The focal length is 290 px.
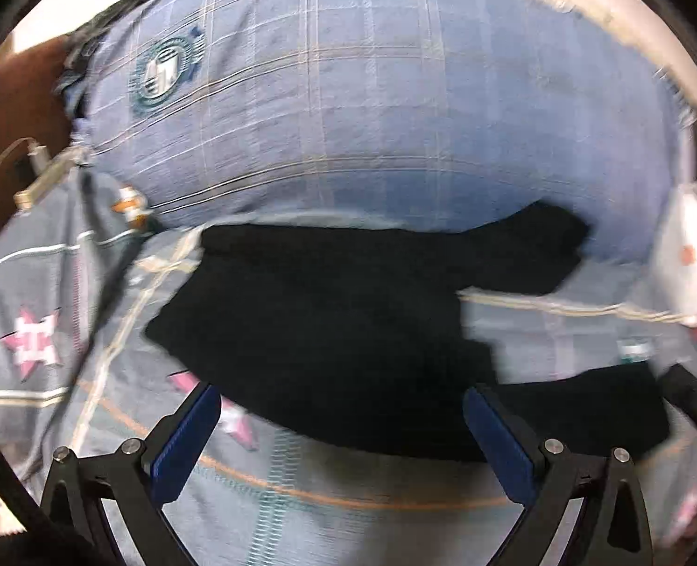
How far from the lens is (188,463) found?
2.73 inches

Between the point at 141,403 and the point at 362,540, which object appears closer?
the point at 362,540

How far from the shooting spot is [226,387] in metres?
0.223

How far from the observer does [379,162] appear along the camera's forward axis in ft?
1.302

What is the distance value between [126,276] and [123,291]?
26 millimetres

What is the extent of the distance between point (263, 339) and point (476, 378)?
19.7 cm

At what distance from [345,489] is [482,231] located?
0.379m

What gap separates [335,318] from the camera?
10.75 inches

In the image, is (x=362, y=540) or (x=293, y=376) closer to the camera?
(x=362, y=540)

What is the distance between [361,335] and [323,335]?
34 mm

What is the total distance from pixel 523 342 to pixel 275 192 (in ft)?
1.323

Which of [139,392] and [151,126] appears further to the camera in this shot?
[151,126]

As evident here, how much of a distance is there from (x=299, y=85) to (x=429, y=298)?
344mm

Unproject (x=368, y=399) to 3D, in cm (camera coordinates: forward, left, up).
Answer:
(21.6, -1.6, -9.3)

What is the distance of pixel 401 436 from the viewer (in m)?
0.193

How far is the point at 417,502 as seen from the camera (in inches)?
6.09

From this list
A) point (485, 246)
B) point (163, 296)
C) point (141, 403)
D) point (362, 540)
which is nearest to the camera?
point (362, 540)

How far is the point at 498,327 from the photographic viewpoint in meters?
0.265

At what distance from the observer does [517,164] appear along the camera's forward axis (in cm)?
34.7

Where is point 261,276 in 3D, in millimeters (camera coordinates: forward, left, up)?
(311, 97, 7)

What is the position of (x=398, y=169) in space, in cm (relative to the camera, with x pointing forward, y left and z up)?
(39.5, -7.4, 16.7)

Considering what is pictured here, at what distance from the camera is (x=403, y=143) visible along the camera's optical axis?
0.378 meters

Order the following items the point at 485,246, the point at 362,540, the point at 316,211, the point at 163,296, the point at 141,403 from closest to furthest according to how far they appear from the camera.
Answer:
1. the point at 362,540
2. the point at 141,403
3. the point at 163,296
4. the point at 485,246
5. the point at 316,211
